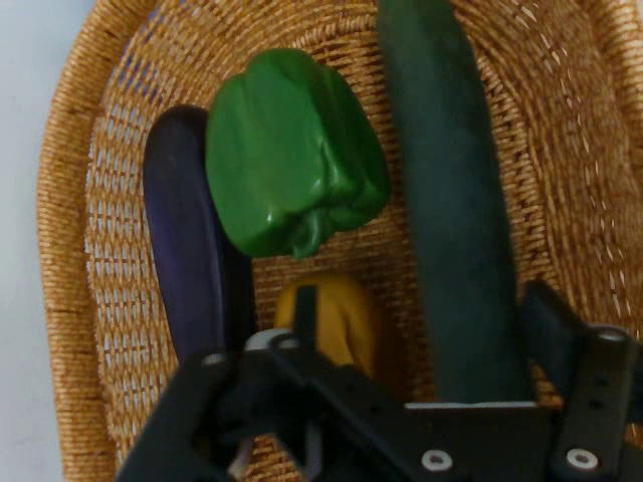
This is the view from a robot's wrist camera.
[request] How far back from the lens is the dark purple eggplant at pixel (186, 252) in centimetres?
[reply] approximately 27.4cm
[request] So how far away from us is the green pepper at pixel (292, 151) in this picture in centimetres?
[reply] approximately 23.5cm
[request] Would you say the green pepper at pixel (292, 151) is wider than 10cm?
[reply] no
